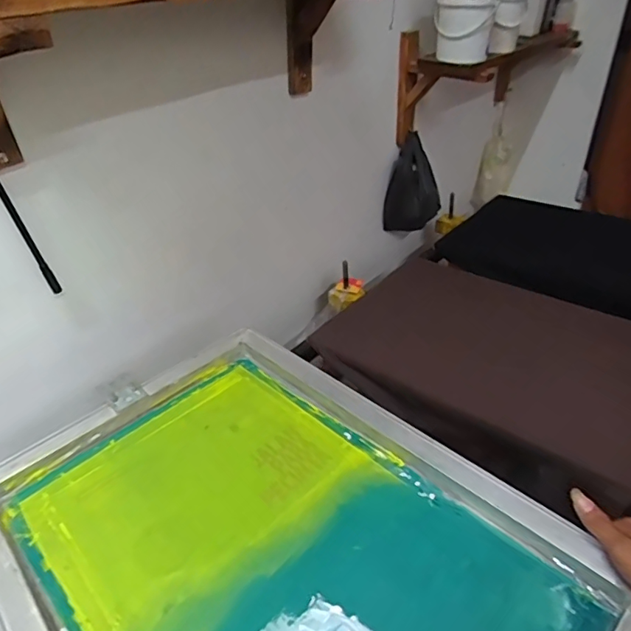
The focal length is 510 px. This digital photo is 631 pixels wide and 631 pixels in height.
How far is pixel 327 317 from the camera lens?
1.192 metres

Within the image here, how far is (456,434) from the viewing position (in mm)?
904

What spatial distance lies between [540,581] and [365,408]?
278 mm

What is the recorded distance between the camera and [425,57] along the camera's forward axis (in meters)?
1.098

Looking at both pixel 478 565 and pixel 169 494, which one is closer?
pixel 478 565

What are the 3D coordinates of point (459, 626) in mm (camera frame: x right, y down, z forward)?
(137, 295, 479)

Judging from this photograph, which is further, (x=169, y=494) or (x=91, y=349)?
(x=91, y=349)

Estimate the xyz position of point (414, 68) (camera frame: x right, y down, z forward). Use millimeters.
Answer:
(222, -553, 1131)

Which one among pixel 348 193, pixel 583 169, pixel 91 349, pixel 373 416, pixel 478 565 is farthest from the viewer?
pixel 583 169

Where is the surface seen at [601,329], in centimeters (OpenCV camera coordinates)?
(57.3, 2.9, 101.5)

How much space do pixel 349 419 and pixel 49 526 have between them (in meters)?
0.390

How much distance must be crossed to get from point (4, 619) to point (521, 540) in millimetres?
523

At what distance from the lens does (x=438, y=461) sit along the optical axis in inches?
23.47

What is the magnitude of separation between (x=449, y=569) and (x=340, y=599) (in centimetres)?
11.7

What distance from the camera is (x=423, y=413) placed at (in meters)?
0.920

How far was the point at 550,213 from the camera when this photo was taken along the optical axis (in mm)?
1398

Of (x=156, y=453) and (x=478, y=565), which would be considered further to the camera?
(x=156, y=453)

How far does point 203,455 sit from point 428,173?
3.013 feet

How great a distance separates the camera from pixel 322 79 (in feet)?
3.291

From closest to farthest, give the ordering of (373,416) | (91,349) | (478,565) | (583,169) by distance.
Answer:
(478,565)
(373,416)
(91,349)
(583,169)

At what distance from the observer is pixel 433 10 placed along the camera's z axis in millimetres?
1031

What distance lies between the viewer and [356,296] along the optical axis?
114.8cm
